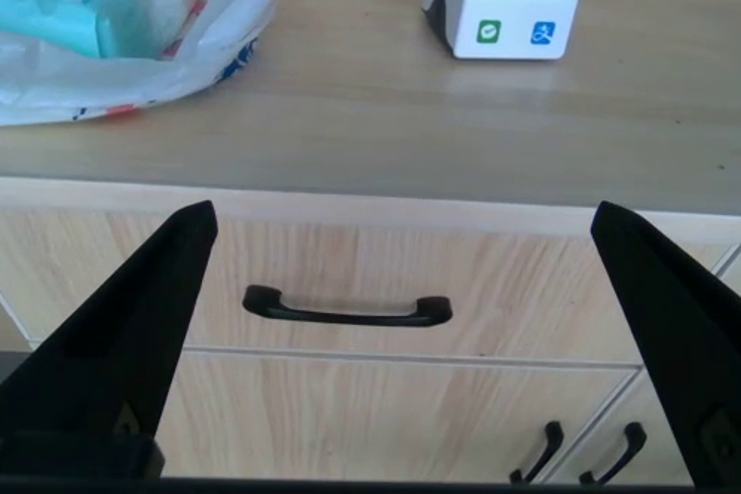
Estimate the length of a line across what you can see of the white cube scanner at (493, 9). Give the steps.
Real size ≈ 12.6 cm
Edge pixels: (423, 9), (575, 9)
Size in the image = 575 - 423 = 152 px
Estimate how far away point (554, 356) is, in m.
0.36
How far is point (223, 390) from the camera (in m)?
0.39
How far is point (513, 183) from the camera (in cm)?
27.1
